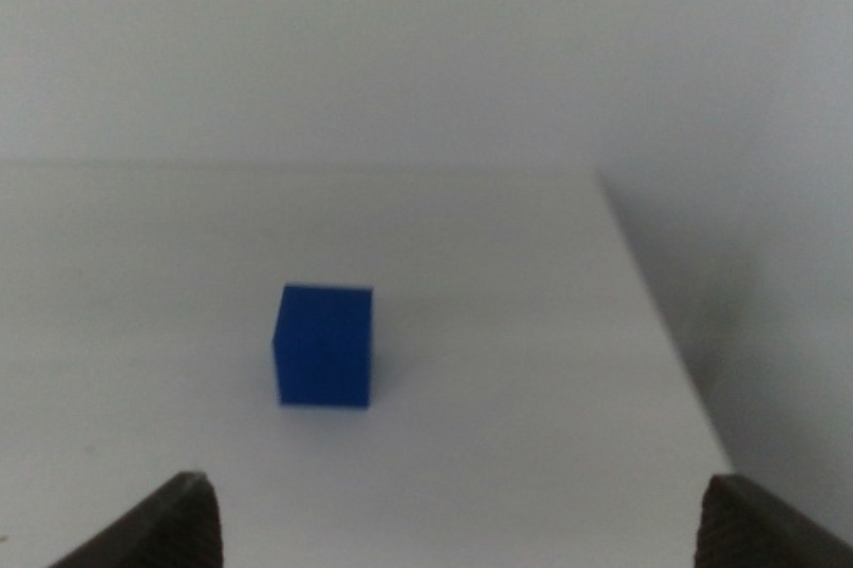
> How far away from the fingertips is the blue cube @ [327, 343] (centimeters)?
30.2
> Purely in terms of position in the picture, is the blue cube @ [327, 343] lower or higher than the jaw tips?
higher
